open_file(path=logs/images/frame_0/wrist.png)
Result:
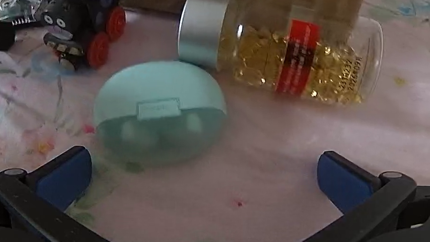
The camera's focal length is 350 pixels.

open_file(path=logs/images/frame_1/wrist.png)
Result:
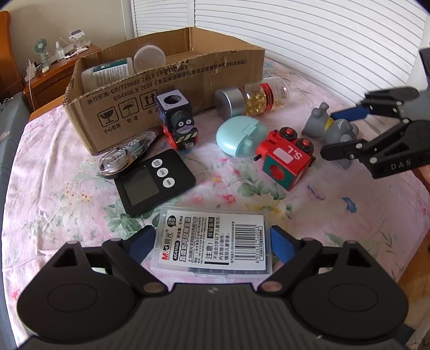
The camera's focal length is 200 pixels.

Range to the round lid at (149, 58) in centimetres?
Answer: 27.5 cm
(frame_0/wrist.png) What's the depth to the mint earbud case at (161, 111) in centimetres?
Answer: 14.5 cm
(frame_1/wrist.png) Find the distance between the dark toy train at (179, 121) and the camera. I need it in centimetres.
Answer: 17.8 cm
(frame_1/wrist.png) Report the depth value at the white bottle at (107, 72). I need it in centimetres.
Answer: 23.6 cm
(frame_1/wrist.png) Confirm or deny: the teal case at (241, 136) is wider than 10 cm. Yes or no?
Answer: no
